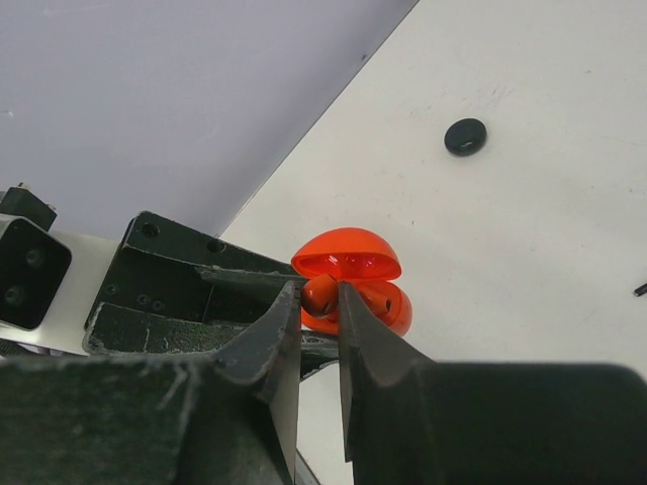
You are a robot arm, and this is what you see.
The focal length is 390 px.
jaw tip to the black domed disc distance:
38.6 centimeters
